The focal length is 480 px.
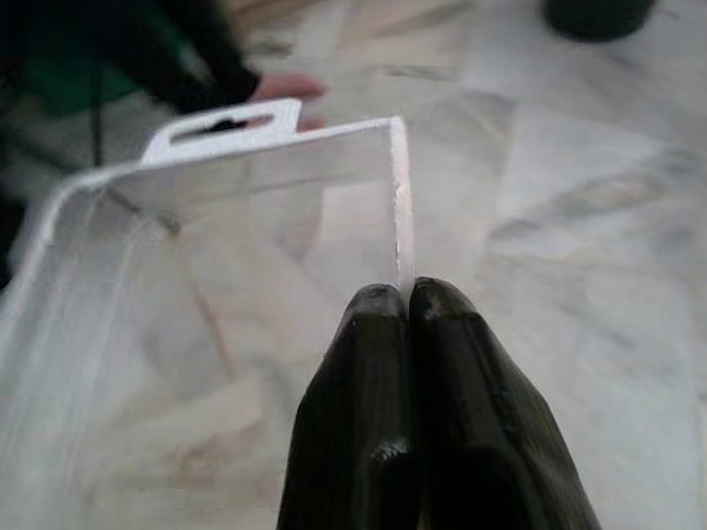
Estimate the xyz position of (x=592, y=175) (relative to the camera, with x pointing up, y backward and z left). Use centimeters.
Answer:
(16.3, -84.8, -43.4)

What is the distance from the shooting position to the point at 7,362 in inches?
4.63

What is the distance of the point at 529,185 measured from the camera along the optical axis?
0.864 m

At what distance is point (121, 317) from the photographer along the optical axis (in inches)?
5.66

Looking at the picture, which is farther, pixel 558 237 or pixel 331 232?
pixel 558 237

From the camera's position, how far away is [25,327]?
0.122 meters

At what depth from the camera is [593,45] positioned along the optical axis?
97.3 cm

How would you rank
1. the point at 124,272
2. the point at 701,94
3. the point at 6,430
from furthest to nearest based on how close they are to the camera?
the point at 701,94, the point at 124,272, the point at 6,430

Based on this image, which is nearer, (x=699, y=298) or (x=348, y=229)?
(x=348, y=229)

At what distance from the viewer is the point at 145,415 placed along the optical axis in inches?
5.02

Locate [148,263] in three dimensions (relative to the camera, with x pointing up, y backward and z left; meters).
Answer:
(0.001, -0.151, 0.064)

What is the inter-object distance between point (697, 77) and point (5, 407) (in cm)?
113.6

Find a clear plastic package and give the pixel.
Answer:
(223, 252)

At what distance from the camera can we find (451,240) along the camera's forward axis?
2.789ft

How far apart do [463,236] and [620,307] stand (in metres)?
0.282

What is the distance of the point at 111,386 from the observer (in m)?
0.133

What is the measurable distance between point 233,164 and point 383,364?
0.314 feet

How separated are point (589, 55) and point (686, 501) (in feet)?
2.701
